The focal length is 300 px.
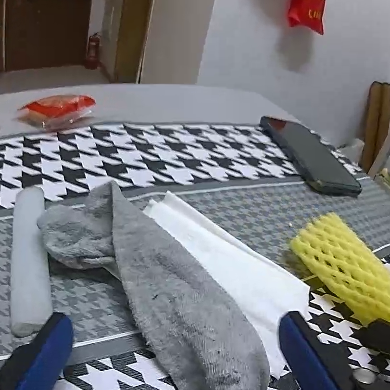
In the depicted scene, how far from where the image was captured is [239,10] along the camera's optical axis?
3.729 feet

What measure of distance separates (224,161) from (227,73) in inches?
45.89

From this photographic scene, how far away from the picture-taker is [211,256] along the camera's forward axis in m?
0.173

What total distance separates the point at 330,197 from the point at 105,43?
3334mm

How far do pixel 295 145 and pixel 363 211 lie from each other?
11.4cm

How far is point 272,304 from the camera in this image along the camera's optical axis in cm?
15.3

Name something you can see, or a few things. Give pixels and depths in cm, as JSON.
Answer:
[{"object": "red packet", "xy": [58, 108], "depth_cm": 28.1}, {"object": "phone", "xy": [310, 161], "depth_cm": 31.9}, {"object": "grey sock", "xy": [173, 298], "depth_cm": 13.7}, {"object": "pale foam roll", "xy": [29, 260], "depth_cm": 14.4}]

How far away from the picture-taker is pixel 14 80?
266.4cm

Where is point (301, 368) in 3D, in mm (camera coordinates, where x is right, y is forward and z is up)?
(38, 84, -58)

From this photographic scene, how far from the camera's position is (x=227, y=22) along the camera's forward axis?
1156mm

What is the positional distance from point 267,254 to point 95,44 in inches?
144.06

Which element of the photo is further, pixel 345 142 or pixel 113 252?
pixel 345 142

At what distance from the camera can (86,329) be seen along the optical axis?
13.1cm

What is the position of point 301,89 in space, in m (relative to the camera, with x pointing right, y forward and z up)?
(0.609, 1.552, 0.618)

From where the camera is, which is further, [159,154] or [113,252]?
[159,154]

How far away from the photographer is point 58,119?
275 millimetres

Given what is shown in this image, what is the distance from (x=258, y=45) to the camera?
1.285 m

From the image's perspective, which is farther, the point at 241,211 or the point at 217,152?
the point at 217,152
